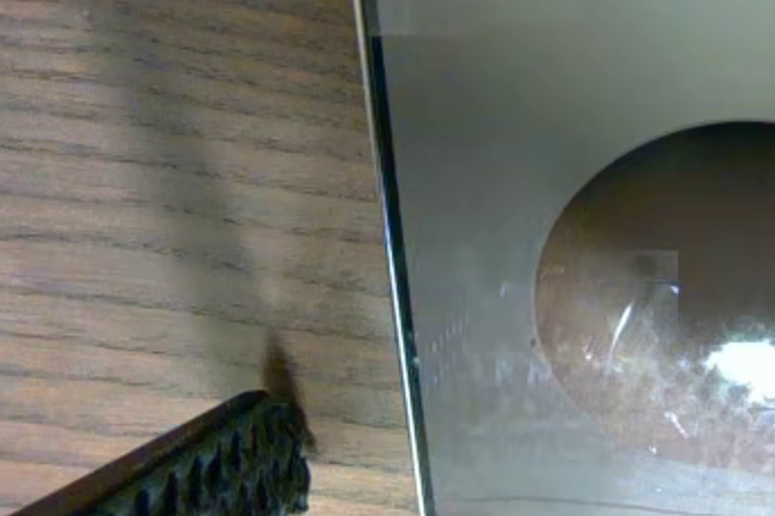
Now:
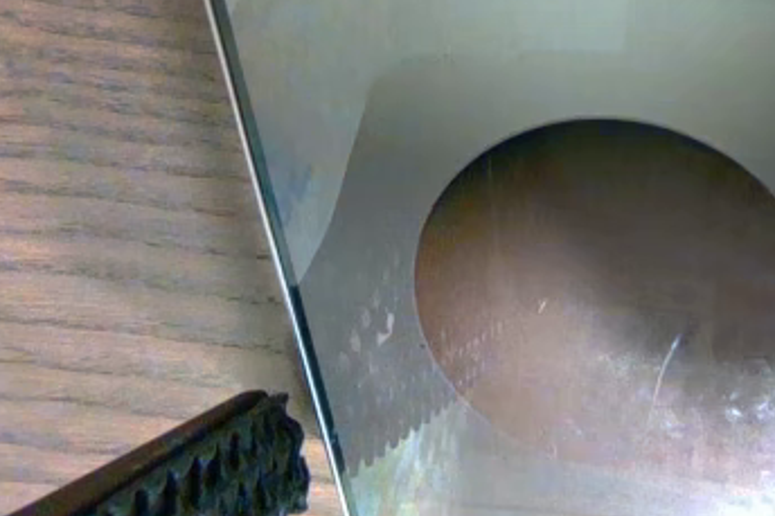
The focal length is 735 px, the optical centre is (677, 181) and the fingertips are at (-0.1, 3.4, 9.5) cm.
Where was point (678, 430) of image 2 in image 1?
out of view
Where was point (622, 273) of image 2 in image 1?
[755, 277]
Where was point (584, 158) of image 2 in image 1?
[736, 159]
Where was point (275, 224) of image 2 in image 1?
[393, 207]
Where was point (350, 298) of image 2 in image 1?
[462, 288]
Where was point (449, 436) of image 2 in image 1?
[546, 428]
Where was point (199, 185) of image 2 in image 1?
[291, 161]
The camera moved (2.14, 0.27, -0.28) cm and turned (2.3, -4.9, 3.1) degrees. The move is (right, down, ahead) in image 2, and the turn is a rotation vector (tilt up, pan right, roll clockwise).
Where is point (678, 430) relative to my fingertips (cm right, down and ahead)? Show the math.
In image 1: out of view, so can't triangulate
Estimated depth ≈ 9.1 cm
Right of the camera = (x - centre x) × depth / focal length = (678 - 677) × 9.1 / 735 = 0.0 cm
Down from the camera = (y - centre y) × depth / focal length = (430 - 181) × 9.1 / 735 = 3.1 cm
Offset = (right, down, depth) - fingertips = (0.0, 3.1, 9.1) - (-0.1, 3.4, 9.5) = (0.1, -0.3, -0.4) cm
Would closing now pinch that exact spot? yes
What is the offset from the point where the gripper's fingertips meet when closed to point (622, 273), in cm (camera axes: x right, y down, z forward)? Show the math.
In image 1: (755, 277)
Lens distortion: small
With the camera's turn undone = (755, 277) rotated by (-2.3, 4.9, -3.1) degrees = (826, 302)
Disparity in x = 826 - 622 = 204 px
Pixels from centre = 826 - 677 = 149 px
Depth = (focal length × move right - pixels from centre × move ahead) / disparity = (735 × 2.14 - 149 × (-0.28)) / 204 = (1572.9 - (-41.72)) / 204 = 1614.62 / 204 = 7.9 cm
Right of the camera = (x - centre x) × depth / focal length = (622 - 677) × 7.9 / 735 = -0.6 cm
Down from the camera = (y - centre y) × depth / focal length = (273 - 181) × 7.9 / 735 = 1.0 cm
Offset = (right, down, depth) - fingertips = (-0.6, 1.0, 7.9) - (-0.1, 3.4, 9.5) = (-0.5, -2.4, -1.6) cm
Would closing now pinch that exact spot? no
